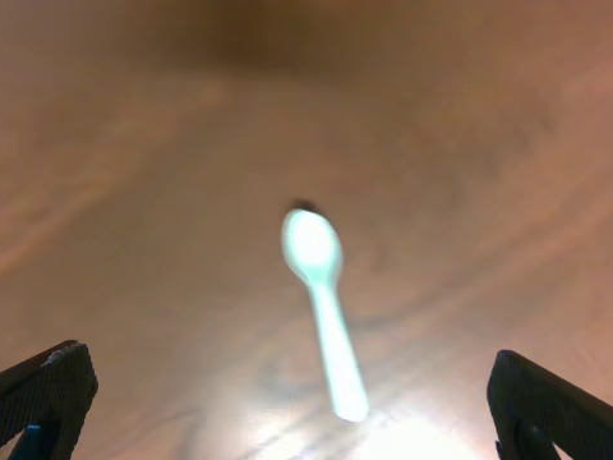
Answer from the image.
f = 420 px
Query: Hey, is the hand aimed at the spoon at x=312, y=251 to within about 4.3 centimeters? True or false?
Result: false
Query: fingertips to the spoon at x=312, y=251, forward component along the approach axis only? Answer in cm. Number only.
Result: 20
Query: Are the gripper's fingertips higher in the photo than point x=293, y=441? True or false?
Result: true
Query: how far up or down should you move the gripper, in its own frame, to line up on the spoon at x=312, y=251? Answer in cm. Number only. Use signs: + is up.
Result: -7
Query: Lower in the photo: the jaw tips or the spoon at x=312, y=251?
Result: the jaw tips
